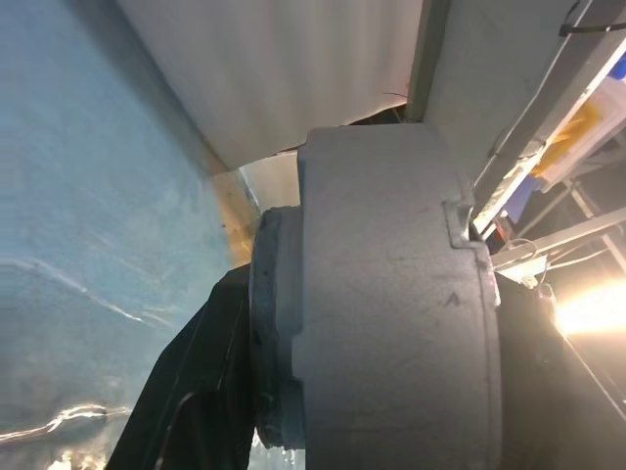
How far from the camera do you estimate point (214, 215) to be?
0.65 m

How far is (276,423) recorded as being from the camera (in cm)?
6.9

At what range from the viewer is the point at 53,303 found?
0.18m

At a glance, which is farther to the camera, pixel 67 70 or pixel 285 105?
pixel 285 105

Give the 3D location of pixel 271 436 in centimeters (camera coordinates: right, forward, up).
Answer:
(-0.8, 7.1, -3.7)

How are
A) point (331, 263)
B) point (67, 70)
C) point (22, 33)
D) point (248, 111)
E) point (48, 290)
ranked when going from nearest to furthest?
point (331, 263) → point (48, 290) → point (22, 33) → point (67, 70) → point (248, 111)

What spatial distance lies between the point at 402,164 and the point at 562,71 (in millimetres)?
354

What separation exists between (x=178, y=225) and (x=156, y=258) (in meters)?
0.10

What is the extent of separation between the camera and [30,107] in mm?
231

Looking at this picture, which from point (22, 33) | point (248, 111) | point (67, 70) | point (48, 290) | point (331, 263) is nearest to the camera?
point (331, 263)

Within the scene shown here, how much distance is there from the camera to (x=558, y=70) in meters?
0.33

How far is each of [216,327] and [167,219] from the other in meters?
0.36

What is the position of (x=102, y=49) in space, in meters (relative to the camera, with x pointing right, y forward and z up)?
(-0.230, 0.404, 0.206)

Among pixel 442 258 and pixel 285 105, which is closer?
pixel 442 258

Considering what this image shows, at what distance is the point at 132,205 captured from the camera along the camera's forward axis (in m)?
0.33

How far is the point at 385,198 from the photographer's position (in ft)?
0.22

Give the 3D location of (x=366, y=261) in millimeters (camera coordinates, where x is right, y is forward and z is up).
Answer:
(8, 62, -4)

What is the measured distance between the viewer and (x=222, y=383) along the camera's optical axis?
0.06 m

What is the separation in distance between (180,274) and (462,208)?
34.9 cm

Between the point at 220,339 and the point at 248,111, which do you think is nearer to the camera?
the point at 220,339

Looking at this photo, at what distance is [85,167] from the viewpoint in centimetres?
26.9

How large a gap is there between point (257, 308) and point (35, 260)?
0.17m

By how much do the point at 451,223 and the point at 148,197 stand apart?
0.36 metres
